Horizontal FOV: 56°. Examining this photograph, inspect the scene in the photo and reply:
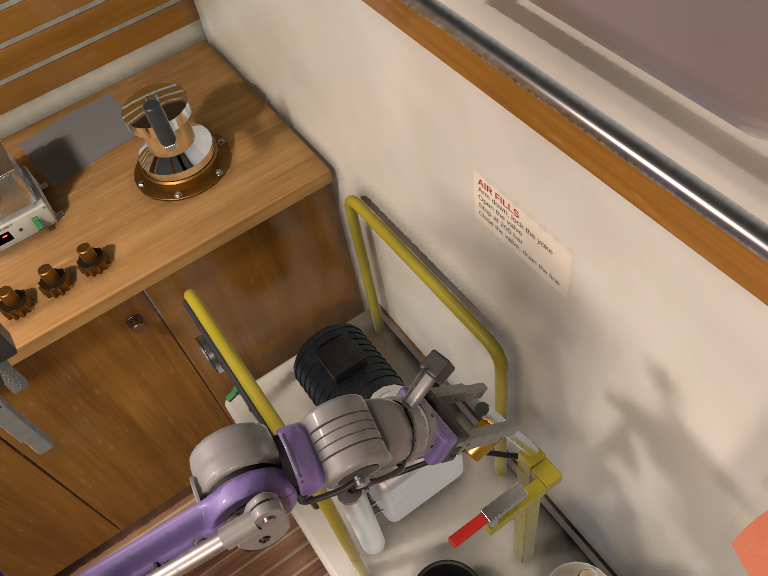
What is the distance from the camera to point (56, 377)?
1.49 metres

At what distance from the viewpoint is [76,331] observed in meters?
1.44

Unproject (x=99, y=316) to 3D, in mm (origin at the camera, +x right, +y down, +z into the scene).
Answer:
(-566, 57, 1447)

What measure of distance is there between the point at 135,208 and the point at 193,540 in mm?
1026

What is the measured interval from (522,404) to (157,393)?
0.87 meters

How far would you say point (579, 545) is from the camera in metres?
1.46

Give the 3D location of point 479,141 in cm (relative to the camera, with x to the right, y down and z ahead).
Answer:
(12.1, -18.6, 92.3)

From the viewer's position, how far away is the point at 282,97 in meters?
1.57

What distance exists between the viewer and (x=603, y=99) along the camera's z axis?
0.67 meters

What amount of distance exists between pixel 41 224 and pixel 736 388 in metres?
1.31

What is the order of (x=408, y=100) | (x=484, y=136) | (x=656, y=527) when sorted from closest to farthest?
(x=484, y=136)
(x=408, y=100)
(x=656, y=527)

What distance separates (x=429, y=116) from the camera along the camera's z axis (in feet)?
3.30

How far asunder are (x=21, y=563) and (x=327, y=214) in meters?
1.17

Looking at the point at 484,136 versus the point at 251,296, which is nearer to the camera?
the point at 484,136

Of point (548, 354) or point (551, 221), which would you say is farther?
point (548, 354)

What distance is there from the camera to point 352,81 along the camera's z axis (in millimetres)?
1179

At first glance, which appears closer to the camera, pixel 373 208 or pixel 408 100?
pixel 408 100

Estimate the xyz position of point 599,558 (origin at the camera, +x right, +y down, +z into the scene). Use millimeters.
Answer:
(416, 522, 1404)

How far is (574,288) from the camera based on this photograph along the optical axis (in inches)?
36.15

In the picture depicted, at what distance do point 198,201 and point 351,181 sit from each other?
32.2 cm

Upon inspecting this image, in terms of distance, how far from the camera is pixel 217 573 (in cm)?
195.0

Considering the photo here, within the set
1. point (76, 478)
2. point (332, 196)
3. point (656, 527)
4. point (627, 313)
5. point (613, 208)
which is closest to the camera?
point (613, 208)

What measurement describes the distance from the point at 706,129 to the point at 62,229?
1.31 m
